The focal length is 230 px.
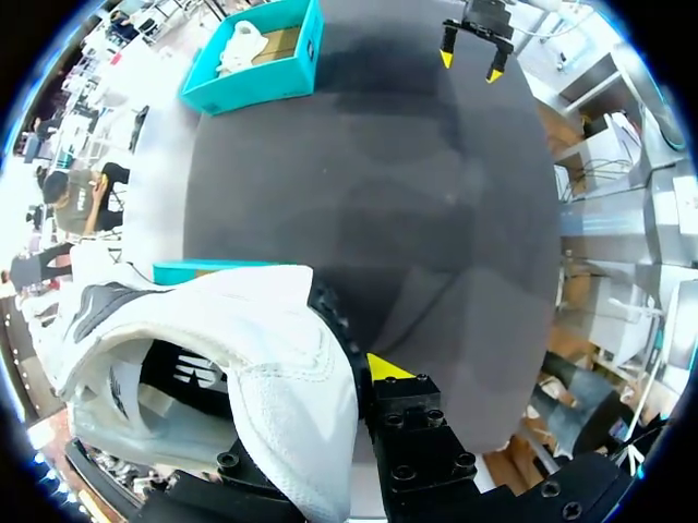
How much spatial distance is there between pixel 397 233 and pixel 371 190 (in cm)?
10.2

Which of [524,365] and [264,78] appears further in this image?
[524,365]

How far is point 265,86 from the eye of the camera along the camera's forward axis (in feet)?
1.24

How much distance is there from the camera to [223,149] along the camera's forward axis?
463 millimetres

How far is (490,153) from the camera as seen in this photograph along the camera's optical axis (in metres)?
0.41

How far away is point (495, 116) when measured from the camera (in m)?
0.40

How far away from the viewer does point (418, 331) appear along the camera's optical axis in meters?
0.45

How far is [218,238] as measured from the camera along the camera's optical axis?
0.48 meters

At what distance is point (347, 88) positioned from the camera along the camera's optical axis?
427 mm

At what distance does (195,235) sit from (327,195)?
1.139 ft

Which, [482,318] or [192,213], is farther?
[192,213]

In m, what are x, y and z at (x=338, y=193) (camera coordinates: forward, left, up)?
(0.448, 0.018, 0.147)

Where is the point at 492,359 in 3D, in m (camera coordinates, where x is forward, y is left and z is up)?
(0.442, -0.347, -0.222)

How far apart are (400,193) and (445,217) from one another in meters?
0.10

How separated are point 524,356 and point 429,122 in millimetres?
618

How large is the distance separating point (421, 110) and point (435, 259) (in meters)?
0.34

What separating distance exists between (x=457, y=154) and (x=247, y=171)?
47.2 centimetres

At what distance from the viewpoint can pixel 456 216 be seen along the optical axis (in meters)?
0.43

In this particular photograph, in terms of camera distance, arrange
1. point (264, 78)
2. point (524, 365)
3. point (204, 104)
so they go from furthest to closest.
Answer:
point (524, 365), point (204, 104), point (264, 78)

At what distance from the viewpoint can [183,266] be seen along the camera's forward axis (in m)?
0.34

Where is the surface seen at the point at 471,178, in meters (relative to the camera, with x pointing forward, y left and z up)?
(0.419, -0.267, 0.191)

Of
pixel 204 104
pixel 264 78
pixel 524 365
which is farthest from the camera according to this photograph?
pixel 524 365
